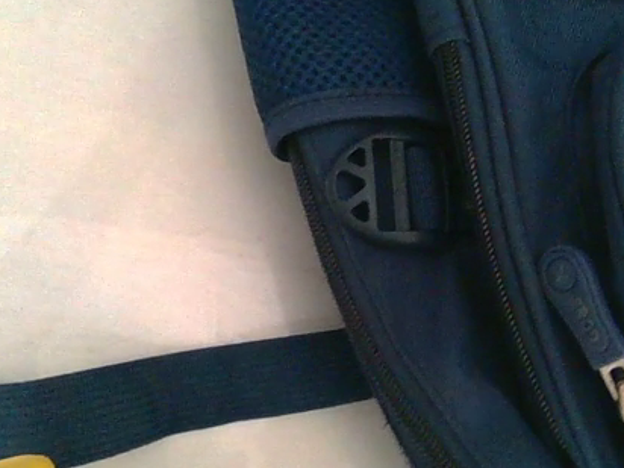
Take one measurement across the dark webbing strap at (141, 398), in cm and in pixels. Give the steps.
Actual size ≈ 2.5 cm
Opposite edges: (136, 361), (148, 443)
Size in pixels = √((148 − 136)² + (443 − 361)²) = 83 px
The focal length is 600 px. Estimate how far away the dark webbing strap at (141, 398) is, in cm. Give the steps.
Depth = focal length × actual size ÷ size in pixels = 600 × 2.5 ÷ 83 = 18.1 cm
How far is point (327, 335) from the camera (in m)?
0.193
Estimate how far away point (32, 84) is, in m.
0.189
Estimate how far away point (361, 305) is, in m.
0.160
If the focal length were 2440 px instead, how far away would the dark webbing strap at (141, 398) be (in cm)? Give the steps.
Depth = focal length × actual size ÷ size in pixels = 2440 × 2.5 ÷ 83 = 73.5 cm
